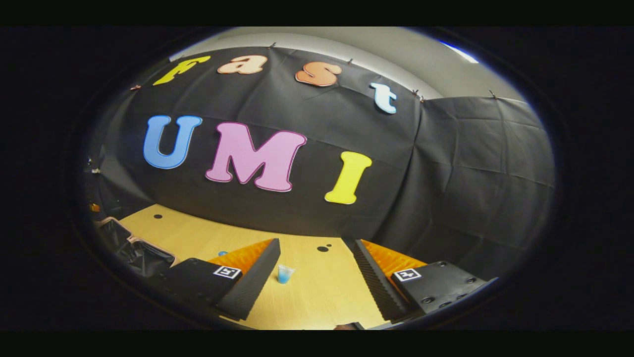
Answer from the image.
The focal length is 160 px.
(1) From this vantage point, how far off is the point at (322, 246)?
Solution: 0.742m
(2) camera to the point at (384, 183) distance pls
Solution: 0.830m
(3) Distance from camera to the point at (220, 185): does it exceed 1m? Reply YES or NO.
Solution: NO
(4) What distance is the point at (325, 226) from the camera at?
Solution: 0.831m
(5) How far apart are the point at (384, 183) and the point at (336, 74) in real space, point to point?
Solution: 0.707m
